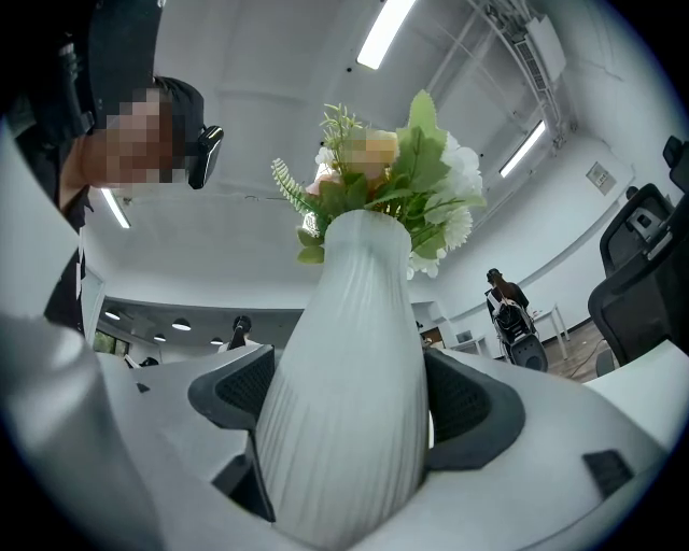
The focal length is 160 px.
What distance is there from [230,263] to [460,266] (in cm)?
546.8

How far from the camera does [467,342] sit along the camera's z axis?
3084 mm

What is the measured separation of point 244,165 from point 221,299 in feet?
8.278

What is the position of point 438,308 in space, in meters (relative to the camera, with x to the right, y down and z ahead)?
(2.603, 0.963, 4.156)

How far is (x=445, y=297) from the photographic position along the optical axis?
406.7cm

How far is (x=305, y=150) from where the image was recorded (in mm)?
2062

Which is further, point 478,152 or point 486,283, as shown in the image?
point 486,283

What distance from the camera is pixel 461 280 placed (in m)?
3.641

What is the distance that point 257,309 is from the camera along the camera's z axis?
2.970m

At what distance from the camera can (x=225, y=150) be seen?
5.830 ft

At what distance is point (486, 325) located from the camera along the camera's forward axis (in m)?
2.980

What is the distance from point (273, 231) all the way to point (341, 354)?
3573 mm

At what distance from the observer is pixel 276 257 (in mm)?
3546

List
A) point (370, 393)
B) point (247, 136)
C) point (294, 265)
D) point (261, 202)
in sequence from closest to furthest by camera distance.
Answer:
point (370, 393) < point (247, 136) < point (261, 202) < point (294, 265)

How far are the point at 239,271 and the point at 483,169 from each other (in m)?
5.270

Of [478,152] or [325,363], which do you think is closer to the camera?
[325,363]

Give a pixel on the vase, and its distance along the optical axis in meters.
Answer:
(346,377), 0.070 meters

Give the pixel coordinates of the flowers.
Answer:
(387,182)

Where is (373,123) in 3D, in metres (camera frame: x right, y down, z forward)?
(0.363, -2.024, 1.699)
